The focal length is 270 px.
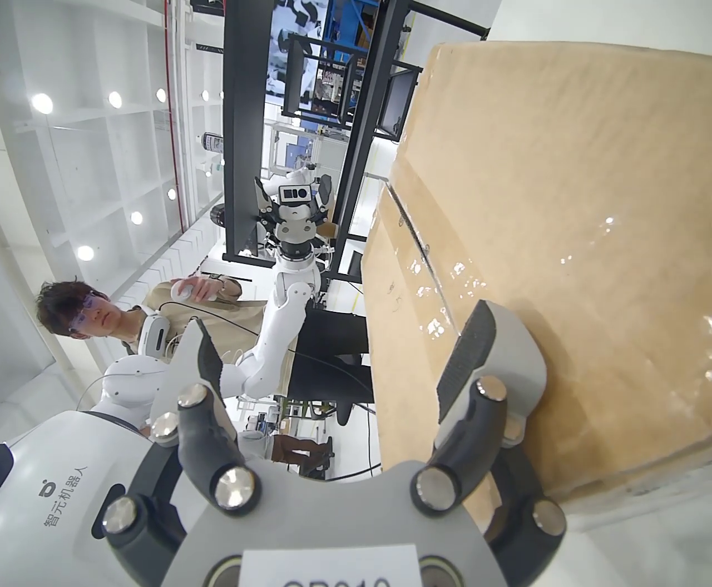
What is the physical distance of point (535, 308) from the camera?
0.095 metres

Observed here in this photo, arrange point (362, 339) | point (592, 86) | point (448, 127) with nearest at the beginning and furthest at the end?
point (592, 86) < point (448, 127) < point (362, 339)

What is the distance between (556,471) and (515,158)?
0.117 meters

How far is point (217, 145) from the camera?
649mm

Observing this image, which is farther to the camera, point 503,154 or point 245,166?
point 245,166

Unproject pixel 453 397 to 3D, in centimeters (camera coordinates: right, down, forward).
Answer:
(3.2, 3.4, 8.3)

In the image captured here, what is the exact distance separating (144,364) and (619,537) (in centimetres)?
67.8

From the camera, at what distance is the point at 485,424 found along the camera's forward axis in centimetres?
6.6

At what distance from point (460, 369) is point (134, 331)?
1072mm

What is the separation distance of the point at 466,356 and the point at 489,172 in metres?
0.089

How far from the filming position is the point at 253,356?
2.060 ft

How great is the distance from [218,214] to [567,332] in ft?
5.663

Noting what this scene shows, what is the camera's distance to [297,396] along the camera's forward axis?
34.76 inches

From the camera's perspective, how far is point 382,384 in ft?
0.747

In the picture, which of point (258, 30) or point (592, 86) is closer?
point (592, 86)

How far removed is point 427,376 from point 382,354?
8.3 cm

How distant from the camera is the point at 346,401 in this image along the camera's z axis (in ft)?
2.994

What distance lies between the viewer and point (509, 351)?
0.079 m

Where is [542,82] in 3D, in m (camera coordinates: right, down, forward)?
(0.085, -0.091, 0.109)

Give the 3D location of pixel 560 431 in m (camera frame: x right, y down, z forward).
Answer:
(0.066, 0.043, 0.080)

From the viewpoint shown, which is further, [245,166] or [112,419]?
[245,166]

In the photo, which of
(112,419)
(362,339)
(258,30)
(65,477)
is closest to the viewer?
(65,477)

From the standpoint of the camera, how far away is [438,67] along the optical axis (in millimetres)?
202
